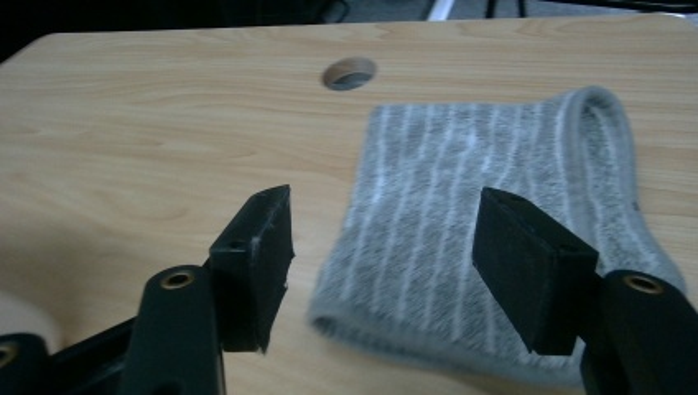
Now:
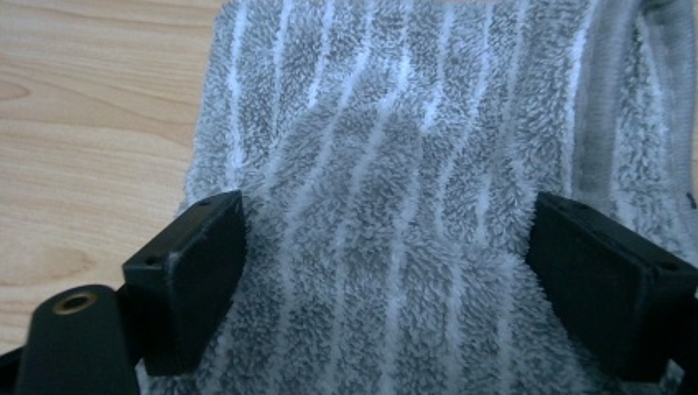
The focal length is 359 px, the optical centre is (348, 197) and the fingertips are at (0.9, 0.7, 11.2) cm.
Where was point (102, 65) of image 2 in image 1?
[293, 137]
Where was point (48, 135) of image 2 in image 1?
[268, 175]
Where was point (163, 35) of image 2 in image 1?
[324, 119]
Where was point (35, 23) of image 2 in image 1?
[254, 115]
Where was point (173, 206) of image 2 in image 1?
[341, 212]
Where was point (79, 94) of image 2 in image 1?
[281, 153]
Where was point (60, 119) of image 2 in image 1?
[272, 166]
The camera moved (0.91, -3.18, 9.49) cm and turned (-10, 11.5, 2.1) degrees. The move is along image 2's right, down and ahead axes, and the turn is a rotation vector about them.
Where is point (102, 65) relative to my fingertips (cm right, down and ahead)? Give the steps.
Match in image 1: (293, 137)
Lens distortion: small
With the camera's turn undone = (293, 137) rotated by (10, -11.5, -2.1) degrees = (207, 68)
Disparity in x = 207 − 102 = 105 px
Pixels from centre = 207 − 348 = -141 px
Depth = (focal length × move right − pixels from centre × move ahead) ÷ disparity = (359 × 0.91 − (-141) × 9.49) ÷ 105 = (326.69 − (-1338.09)) ÷ 105 = 1664.78 ÷ 105 = 15.9 cm
Right of the camera = (x − centre x) × depth ÷ focal length = (102 − 348) × 15.9 ÷ 359 = -10.9 cm
Down from the camera = (y − centre y) × depth ÷ focal length = (65 − 197) × 15.9 ÷ 359 = -5.8 cm
From the fingertips = (right, down, depth) − fingertips = (-10.9, -5.8, 15.9) − (0.9, 0.7, 11.2) = (-11.8, -6.5, 4.7) cm
Is that point where the fingertips would close? no
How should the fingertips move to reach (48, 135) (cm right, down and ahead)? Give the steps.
Match in image 1: (268, 175)
Lens distortion: small
With the camera's turn undone = (268, 175) rotated by (10, -11.5, -2.1) degrees = (182, 111)
Disparity in x = 182 − 48 = 134 px
Pixels from centre = 182 − 348 = -166 px
Depth = (focal length × move right − pixels from centre × move ahead) ÷ disparity = (359 × 0.91 − (-166) × 9.49) ÷ 134 = (326.69 − (-1575.34)) ÷ 134 = 1902.03 ÷ 134 = 14.2 cm
Right of the camera ≈ -12.0 cm
Down from the camera ≈ -2.5 cm
From the fingertips = (right, down, depth) − fingertips = (-12.0, -2.5, 14.2) − (0.9, 0.7, 11.2) = (-12.9, -3.2, 3.0) cm
Is that point where the fingertips would close? no
